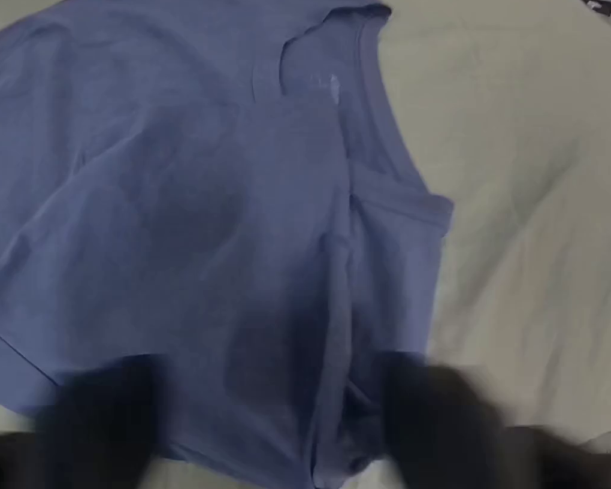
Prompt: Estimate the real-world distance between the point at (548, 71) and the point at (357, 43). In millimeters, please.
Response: 162 millimetres

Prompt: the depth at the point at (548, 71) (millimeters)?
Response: 210 millimetres

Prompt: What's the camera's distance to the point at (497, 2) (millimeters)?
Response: 252 millimetres

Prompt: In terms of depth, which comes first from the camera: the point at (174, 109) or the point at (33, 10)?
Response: the point at (174, 109)

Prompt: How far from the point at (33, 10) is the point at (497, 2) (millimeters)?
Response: 627 millimetres

